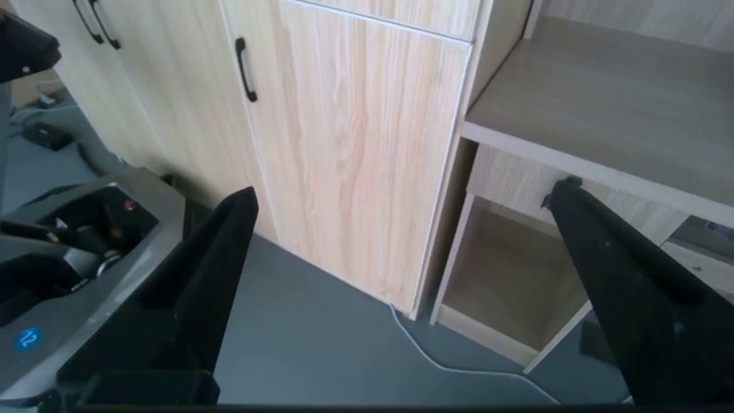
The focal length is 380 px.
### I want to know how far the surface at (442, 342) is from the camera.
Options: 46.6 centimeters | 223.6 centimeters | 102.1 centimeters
102.1 centimeters

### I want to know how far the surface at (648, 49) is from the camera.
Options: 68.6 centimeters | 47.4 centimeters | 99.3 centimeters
68.6 centimeters

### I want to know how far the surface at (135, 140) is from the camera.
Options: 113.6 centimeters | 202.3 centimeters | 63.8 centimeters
113.6 centimeters

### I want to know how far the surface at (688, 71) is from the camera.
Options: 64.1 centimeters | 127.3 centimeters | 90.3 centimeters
64.1 centimeters

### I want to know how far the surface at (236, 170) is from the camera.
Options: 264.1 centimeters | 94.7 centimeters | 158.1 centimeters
94.7 centimeters

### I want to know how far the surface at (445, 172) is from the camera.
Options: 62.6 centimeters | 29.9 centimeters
62.6 centimeters

